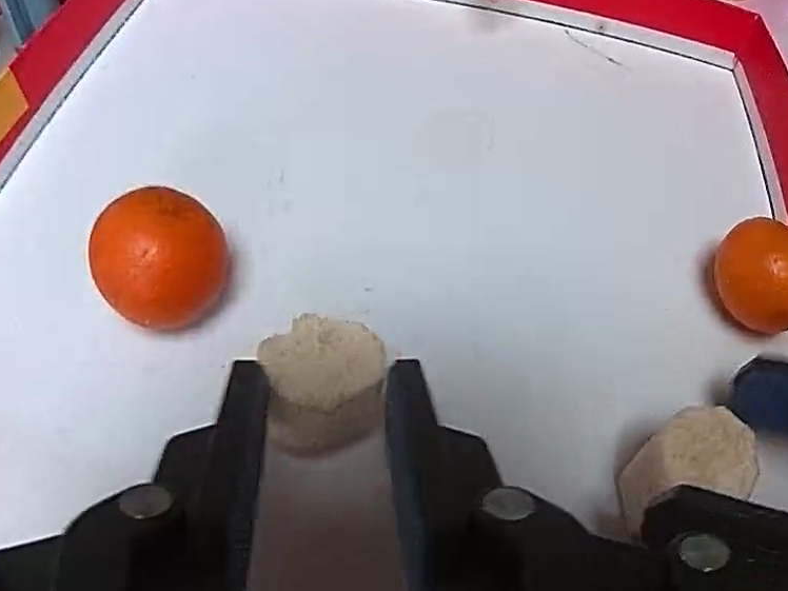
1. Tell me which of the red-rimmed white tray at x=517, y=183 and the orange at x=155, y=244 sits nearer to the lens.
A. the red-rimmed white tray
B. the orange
B. the orange
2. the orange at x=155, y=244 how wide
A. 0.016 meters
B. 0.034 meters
B. 0.034 meters
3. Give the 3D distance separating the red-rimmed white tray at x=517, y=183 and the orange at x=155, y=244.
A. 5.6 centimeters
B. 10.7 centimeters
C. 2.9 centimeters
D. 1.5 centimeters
B. 10.7 centimeters
